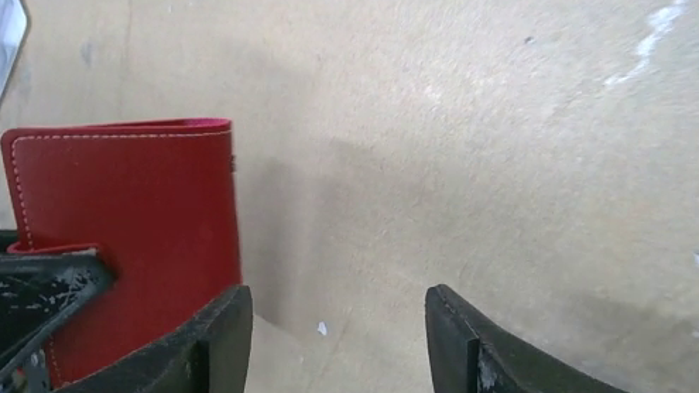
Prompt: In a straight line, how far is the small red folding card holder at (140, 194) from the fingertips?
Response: About 89 mm.

